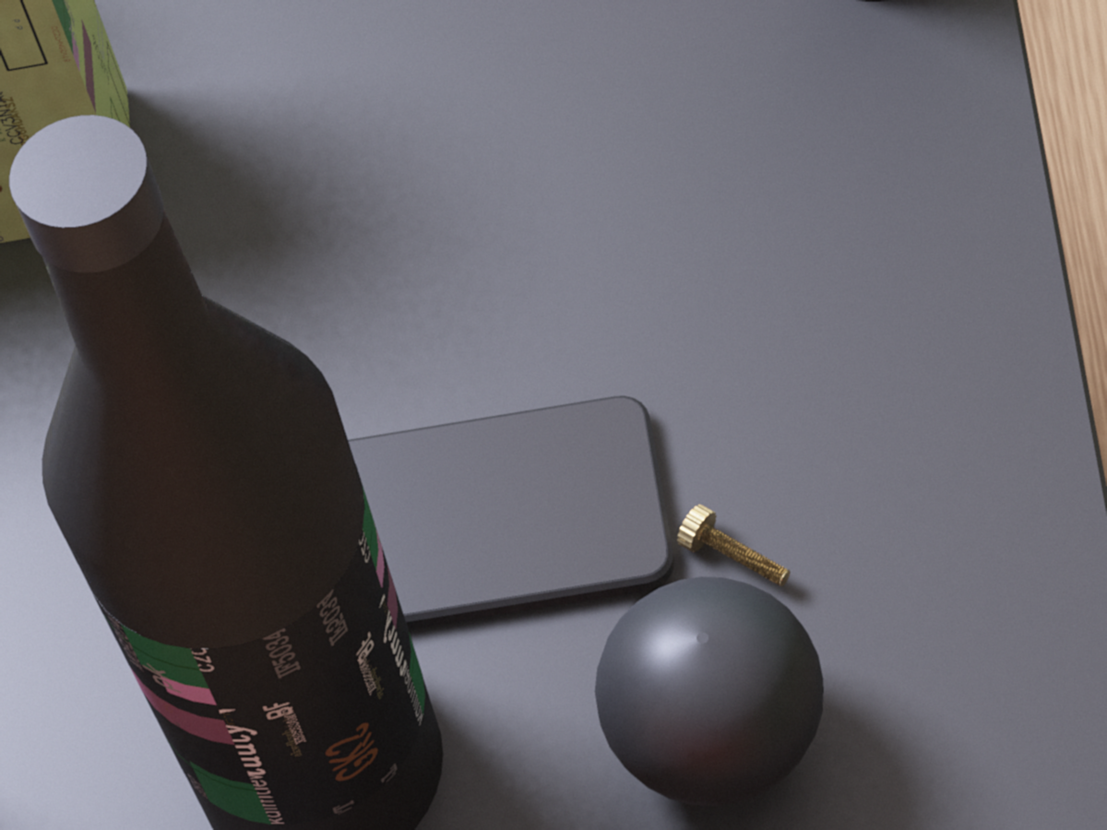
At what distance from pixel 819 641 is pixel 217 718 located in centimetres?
20.7

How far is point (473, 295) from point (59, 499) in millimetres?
280

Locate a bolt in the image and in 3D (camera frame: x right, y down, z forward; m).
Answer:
[707,533], at (0.048, 0.037, 0.878)

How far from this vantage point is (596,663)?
0.87m

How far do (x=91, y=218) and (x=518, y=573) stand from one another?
307 millimetres

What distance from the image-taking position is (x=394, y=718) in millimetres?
793

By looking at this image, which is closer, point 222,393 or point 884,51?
point 222,393

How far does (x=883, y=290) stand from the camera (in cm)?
93.0

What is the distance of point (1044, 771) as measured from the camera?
2.735 feet

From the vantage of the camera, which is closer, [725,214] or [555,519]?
[555,519]

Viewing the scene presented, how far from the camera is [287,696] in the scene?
742 millimetres

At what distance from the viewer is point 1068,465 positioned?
888 millimetres

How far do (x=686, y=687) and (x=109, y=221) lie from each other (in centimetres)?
26.0

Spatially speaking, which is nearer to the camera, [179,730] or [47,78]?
[179,730]

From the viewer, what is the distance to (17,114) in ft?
3.03

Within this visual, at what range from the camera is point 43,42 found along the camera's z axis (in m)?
0.90

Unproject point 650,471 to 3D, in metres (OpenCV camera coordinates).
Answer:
(0.031, 0.018, 0.893)

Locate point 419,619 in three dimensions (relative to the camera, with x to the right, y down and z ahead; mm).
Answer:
(-42, 64, 875)
